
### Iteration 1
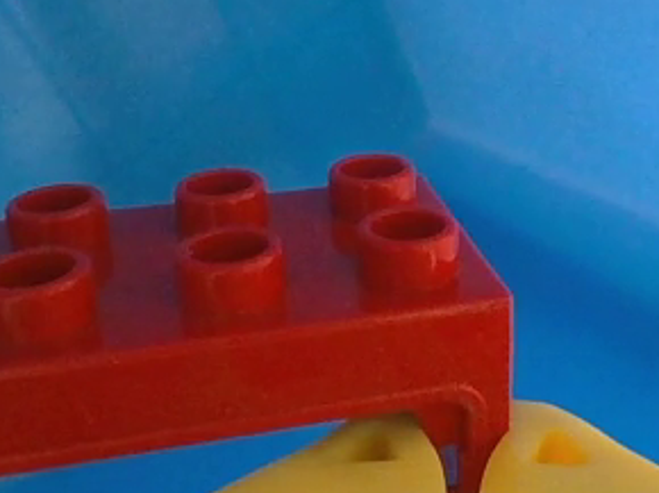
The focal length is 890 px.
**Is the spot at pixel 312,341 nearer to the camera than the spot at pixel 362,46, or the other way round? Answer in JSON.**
{"answer": "spot at pixel 312,341"}

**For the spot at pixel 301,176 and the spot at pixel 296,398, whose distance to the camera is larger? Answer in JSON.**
{"answer": "spot at pixel 301,176"}

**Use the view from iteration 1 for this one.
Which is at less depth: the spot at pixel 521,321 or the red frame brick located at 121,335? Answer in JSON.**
{"answer": "red frame brick located at 121,335"}

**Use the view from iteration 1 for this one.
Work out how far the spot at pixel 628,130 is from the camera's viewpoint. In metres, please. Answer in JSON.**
{"answer_m": 0.156}


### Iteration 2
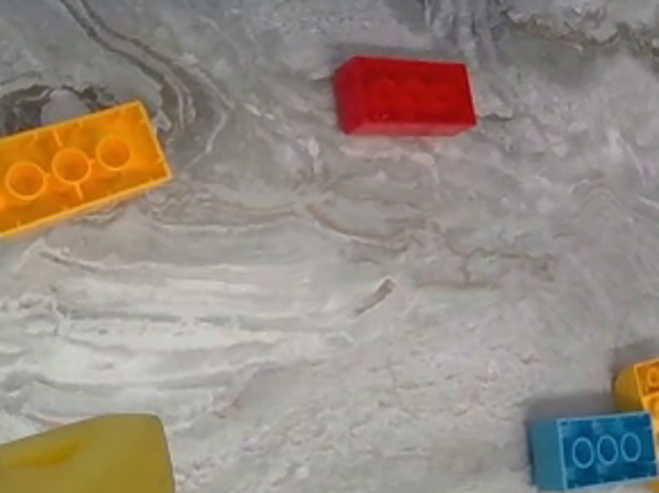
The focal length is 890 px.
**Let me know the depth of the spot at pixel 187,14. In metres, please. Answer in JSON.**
{"answer_m": 0.380}

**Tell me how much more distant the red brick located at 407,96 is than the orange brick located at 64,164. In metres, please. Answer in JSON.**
{"answer_m": 0.079}

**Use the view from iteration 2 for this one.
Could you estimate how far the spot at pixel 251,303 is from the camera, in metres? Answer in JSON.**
{"answer_m": 0.371}


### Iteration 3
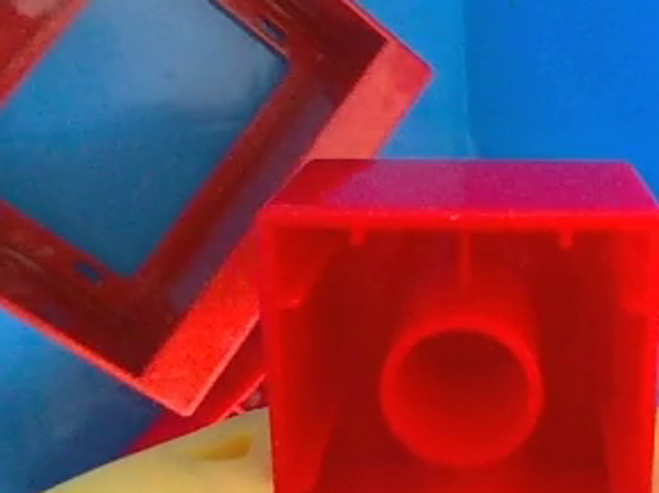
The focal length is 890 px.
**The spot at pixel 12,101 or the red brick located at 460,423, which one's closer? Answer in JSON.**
{"answer": "red brick located at 460,423"}

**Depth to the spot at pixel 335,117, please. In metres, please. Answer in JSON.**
{"answer_m": 0.137}

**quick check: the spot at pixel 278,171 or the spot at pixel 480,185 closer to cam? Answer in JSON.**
{"answer": "spot at pixel 480,185"}


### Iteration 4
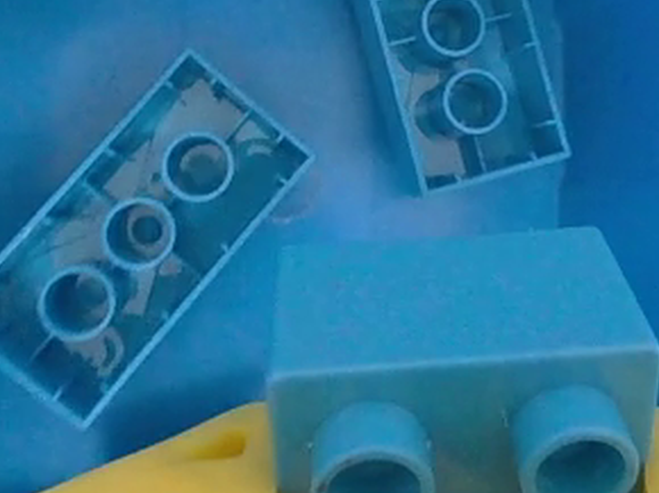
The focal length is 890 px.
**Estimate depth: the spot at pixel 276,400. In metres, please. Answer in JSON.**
{"answer_m": 0.069}

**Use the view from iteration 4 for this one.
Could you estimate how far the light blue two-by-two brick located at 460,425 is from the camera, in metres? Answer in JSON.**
{"answer_m": 0.070}

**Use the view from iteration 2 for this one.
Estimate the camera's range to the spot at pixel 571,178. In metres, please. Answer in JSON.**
{"answer_m": 0.475}

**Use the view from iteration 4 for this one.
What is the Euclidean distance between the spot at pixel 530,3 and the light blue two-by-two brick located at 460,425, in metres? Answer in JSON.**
{"answer_m": 0.148}

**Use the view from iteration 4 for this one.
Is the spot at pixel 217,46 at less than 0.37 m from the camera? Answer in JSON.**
{"answer": true}

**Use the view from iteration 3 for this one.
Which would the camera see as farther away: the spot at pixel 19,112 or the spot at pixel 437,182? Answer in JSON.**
{"answer": "spot at pixel 19,112"}

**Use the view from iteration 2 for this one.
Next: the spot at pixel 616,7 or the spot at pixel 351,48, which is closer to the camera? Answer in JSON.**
{"answer": "spot at pixel 351,48"}

